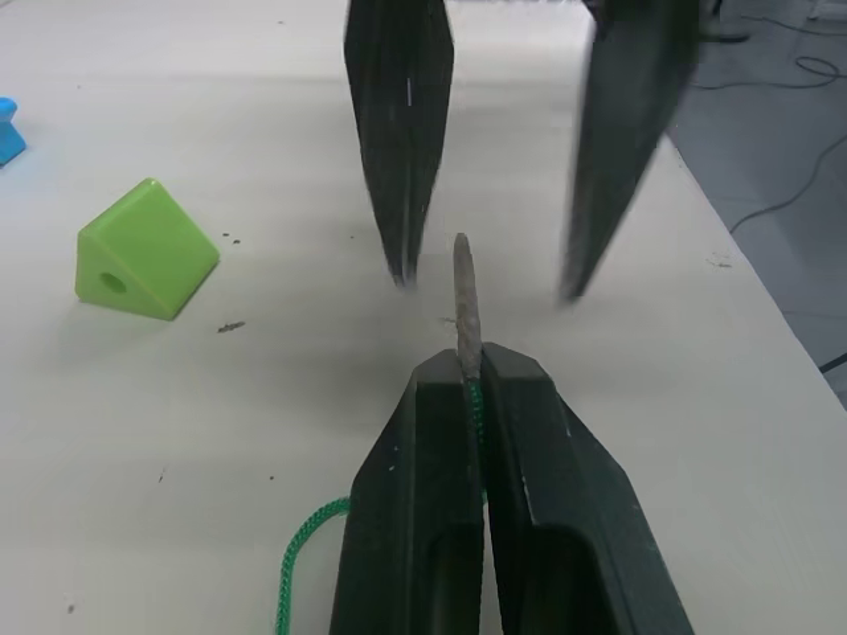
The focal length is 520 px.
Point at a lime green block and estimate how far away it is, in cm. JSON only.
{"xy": [146, 252], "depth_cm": 14.3}
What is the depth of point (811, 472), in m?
0.118
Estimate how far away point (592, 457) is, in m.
0.069
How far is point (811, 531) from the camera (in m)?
0.109
